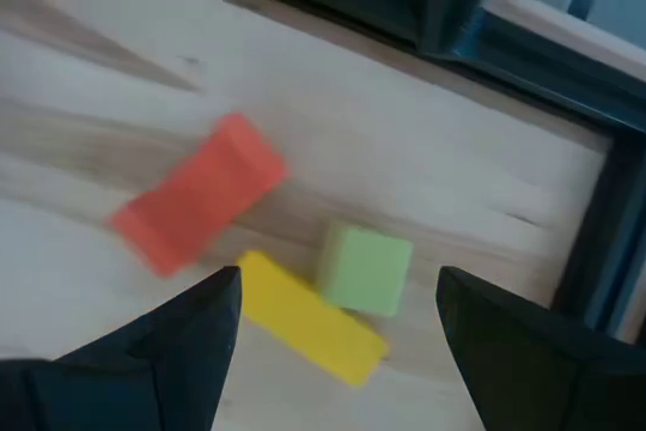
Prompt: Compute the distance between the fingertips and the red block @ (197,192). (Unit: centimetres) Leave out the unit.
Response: 6.6

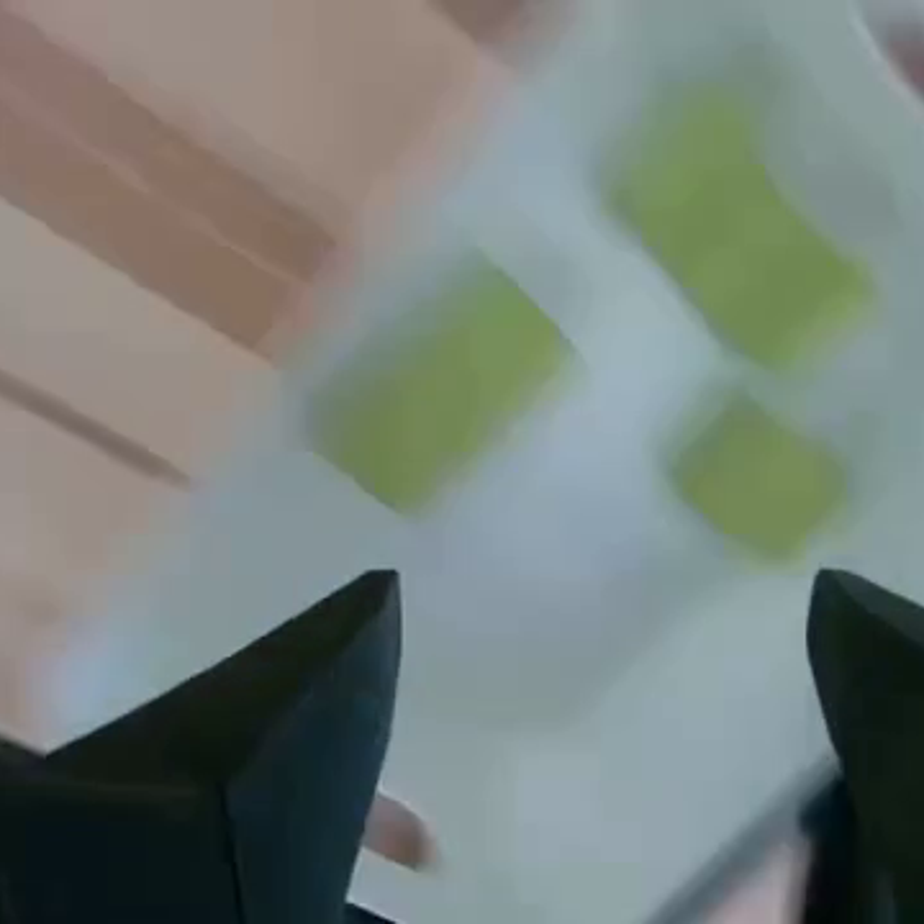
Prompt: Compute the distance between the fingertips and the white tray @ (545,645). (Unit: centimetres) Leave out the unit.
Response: 14.2

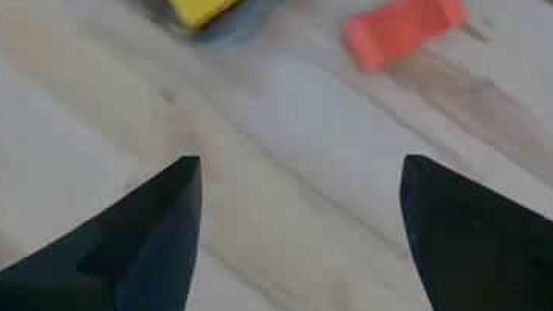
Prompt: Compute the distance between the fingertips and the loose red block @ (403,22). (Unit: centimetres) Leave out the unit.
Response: 18.8

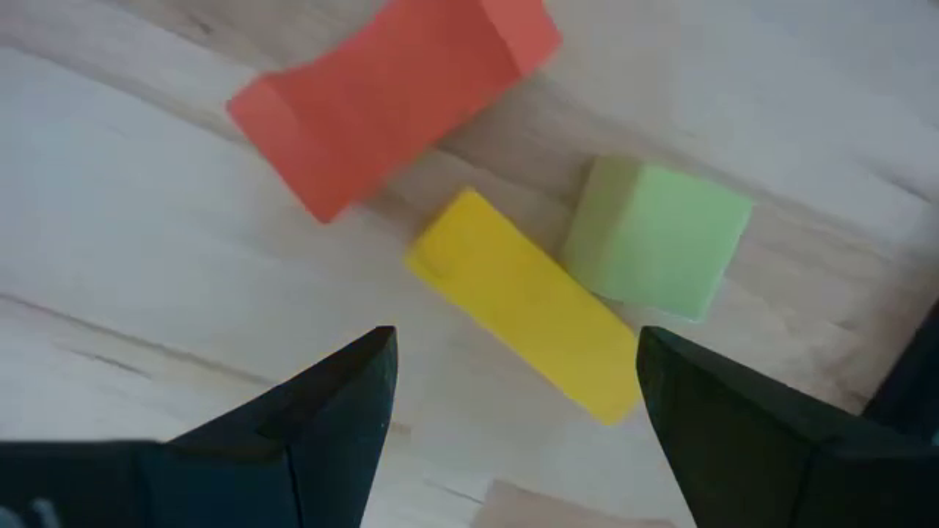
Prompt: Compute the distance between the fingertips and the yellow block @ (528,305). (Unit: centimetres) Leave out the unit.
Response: 1.1

